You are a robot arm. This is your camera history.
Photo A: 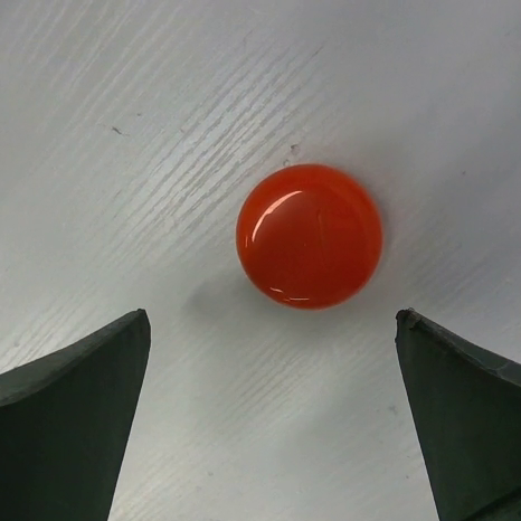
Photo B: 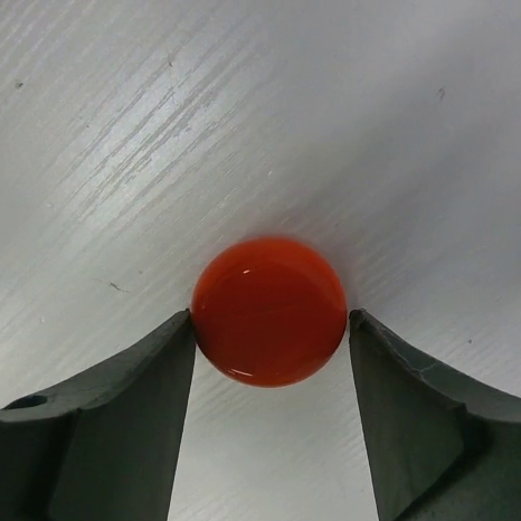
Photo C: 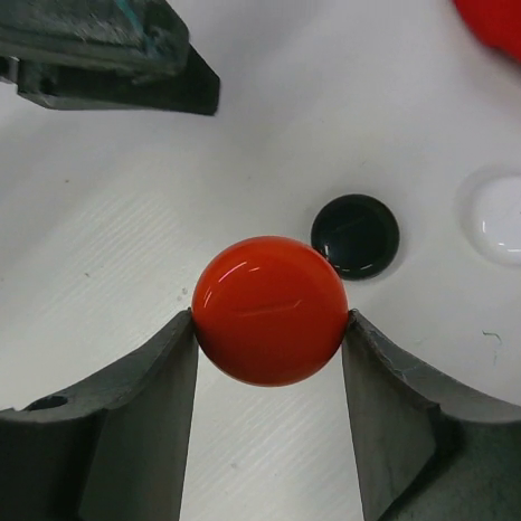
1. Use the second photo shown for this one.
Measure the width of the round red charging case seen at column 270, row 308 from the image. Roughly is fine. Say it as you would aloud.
Five centimetres.
